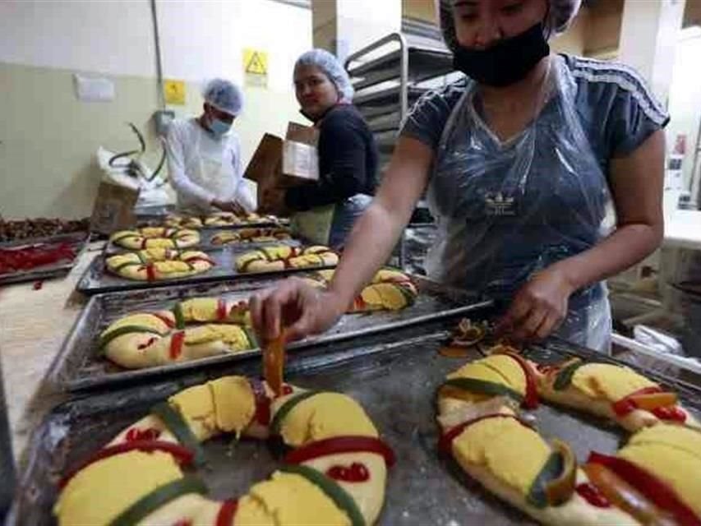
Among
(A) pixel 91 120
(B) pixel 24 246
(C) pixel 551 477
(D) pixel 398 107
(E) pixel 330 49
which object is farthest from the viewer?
(A) pixel 91 120

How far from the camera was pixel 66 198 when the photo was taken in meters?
3.61

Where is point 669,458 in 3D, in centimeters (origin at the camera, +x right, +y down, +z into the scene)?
(34, 21, 51)

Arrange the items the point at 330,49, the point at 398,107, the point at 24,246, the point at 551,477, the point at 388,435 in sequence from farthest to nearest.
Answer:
the point at 330,49
the point at 398,107
the point at 24,246
the point at 388,435
the point at 551,477

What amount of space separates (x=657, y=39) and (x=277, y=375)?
370cm

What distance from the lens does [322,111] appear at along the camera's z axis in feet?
6.56

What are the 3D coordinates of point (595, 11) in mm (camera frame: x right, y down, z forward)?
(3028, -3102, 5884)

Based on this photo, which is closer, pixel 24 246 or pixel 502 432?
pixel 502 432

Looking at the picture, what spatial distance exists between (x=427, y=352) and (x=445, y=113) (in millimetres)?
548

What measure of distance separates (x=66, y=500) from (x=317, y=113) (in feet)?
5.85

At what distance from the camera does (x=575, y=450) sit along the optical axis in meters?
0.60

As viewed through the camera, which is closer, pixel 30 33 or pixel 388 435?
pixel 388 435

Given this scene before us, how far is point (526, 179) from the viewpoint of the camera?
3.08 feet

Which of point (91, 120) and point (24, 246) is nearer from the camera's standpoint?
point (24, 246)

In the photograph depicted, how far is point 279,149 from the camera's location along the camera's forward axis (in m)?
1.92

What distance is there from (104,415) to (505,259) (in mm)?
792

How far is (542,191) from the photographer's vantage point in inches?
36.6

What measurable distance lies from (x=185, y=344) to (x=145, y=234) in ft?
4.11

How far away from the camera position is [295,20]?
14.1ft

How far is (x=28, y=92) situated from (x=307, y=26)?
2.34m

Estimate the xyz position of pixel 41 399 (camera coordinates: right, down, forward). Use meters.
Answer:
(-0.45, 0.20, 0.69)

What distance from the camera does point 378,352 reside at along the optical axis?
837 millimetres

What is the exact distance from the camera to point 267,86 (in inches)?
170
